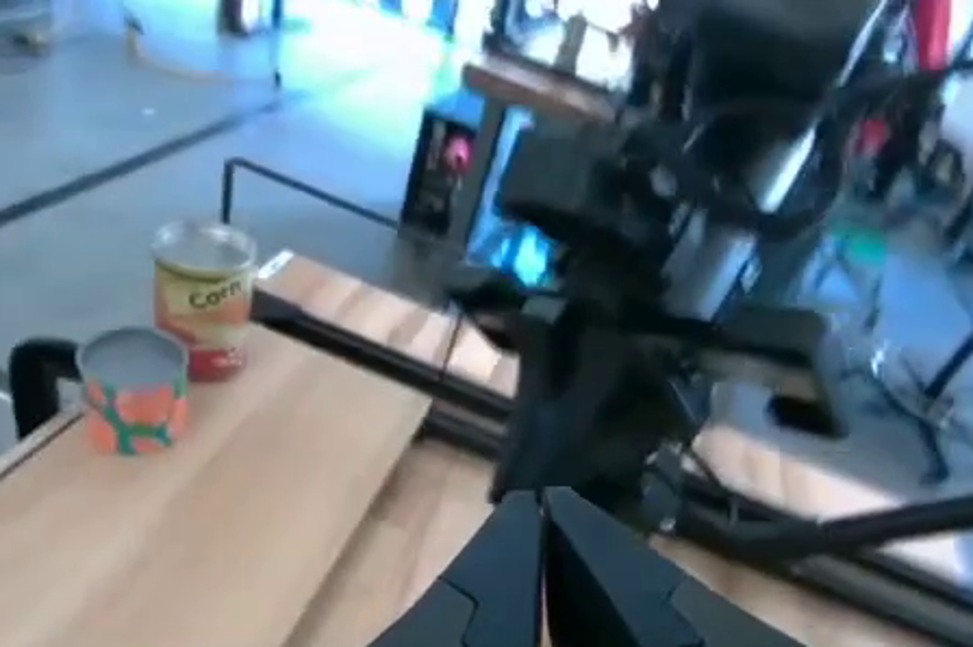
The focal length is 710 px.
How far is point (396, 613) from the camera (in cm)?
46.5
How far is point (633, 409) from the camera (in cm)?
27.3
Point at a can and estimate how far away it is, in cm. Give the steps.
Position in the image: (203, 250)
Endpoints: (205, 222), (205, 381)
Span in the image = 381 − 222 = 159 px
Physical span ≈ 11.2 cm
Depth = focal length × physical span / span in the image = 710 × 11.2 / 159 = 50.0 cm
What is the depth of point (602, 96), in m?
1.695
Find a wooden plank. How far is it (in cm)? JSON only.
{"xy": [155, 554], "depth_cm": 39.9}
